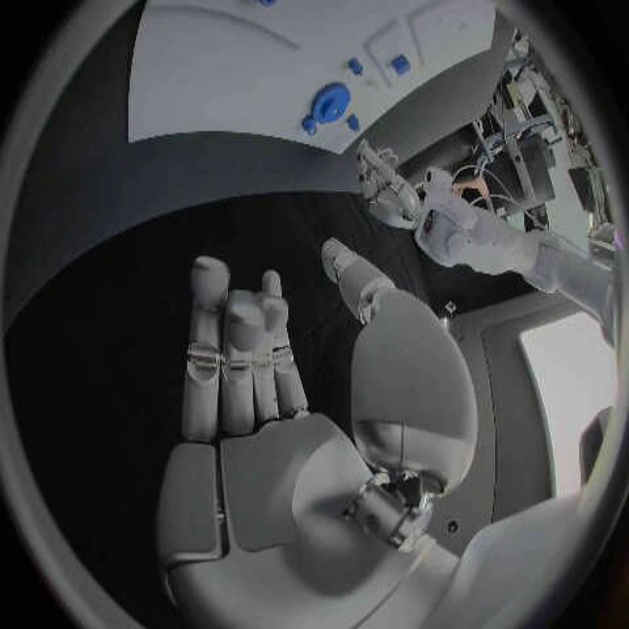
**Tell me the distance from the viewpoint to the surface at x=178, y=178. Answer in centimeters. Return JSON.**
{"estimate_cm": 17.2}

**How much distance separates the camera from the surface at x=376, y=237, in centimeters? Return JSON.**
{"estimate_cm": 169.8}

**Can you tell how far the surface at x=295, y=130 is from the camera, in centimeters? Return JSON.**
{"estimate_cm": 21.7}

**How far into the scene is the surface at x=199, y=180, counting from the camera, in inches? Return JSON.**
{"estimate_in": 8.0}

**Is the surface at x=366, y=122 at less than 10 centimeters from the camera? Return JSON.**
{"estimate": false}

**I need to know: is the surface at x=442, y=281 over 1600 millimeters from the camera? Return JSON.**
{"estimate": true}

